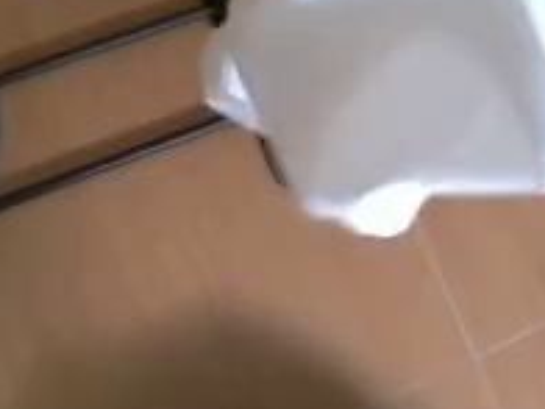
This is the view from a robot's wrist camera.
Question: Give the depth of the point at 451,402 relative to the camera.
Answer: Estimated at 1.33 m.

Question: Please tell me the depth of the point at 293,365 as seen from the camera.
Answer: I'd say 1.29 m.

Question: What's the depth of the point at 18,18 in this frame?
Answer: It's roughly 1.30 m from the lens.

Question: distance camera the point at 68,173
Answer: Depth: 1.27 m.

